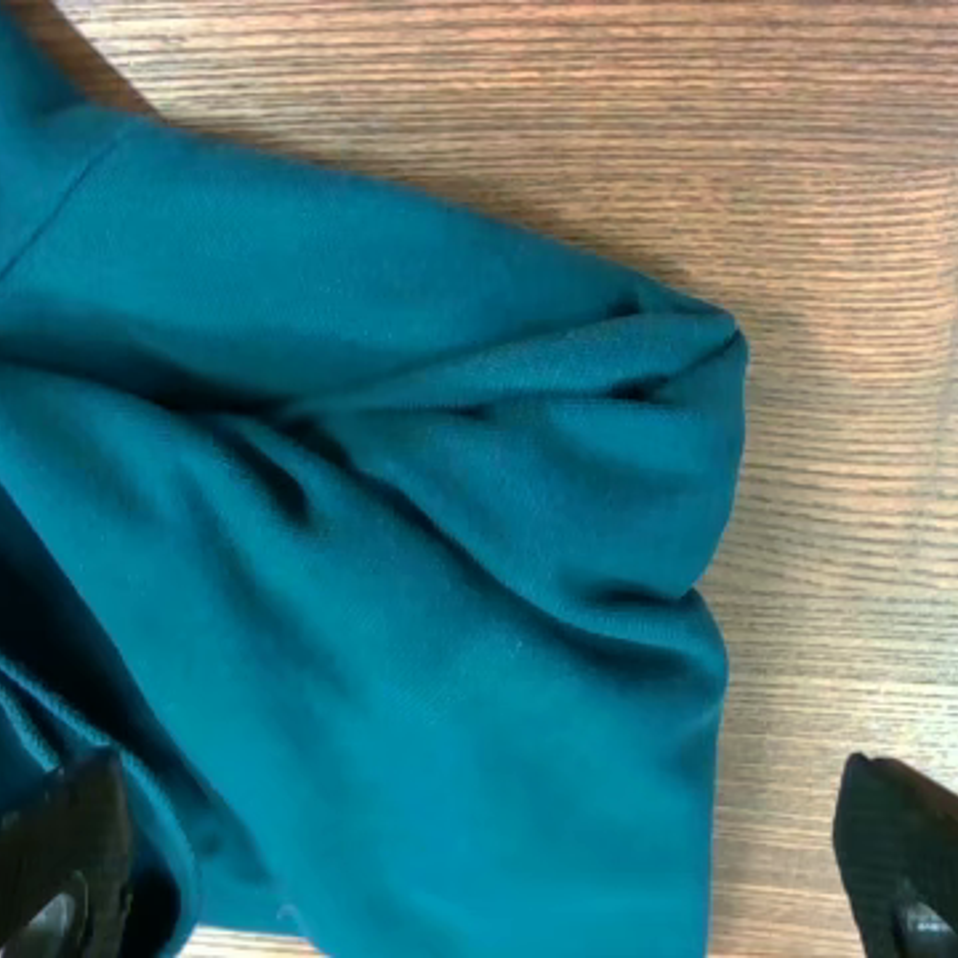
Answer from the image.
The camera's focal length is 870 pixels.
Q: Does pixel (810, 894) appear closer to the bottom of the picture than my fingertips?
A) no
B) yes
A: B
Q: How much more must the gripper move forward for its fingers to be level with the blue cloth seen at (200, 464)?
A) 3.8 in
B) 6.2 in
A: A
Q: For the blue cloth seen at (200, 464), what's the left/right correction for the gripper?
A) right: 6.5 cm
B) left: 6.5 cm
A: B
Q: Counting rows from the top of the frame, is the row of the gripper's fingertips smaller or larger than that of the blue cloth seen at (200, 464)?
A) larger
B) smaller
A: A
